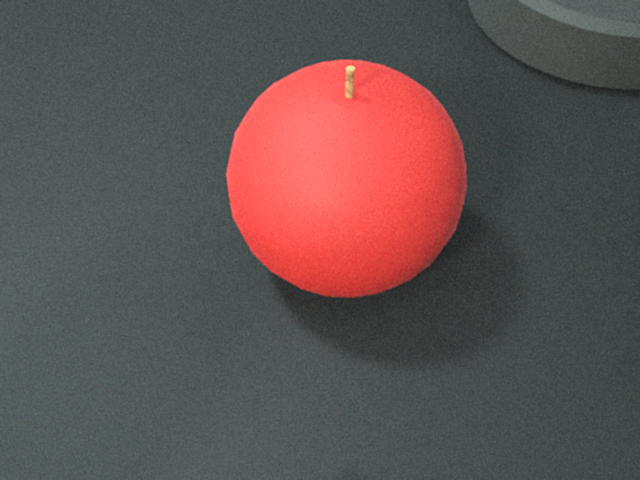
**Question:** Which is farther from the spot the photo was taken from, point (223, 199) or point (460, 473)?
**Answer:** point (223, 199)

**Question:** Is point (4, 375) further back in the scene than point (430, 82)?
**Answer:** No

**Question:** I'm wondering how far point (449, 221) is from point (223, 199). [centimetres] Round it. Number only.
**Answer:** 10

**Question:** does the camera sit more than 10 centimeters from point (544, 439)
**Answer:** Yes

